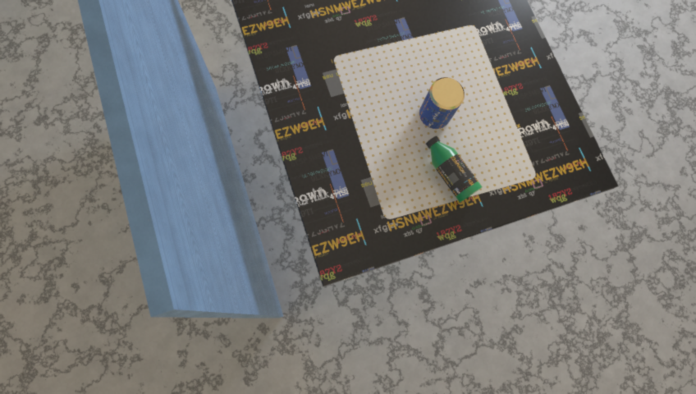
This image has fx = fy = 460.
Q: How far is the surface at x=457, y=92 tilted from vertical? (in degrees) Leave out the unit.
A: 90
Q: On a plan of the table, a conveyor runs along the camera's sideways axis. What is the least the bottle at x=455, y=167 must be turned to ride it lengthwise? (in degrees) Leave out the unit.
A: 57
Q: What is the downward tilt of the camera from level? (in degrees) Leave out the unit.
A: 75
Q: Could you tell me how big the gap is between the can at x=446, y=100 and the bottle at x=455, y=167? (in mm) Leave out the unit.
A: 29
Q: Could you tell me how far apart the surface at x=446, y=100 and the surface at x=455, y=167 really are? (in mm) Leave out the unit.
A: 141
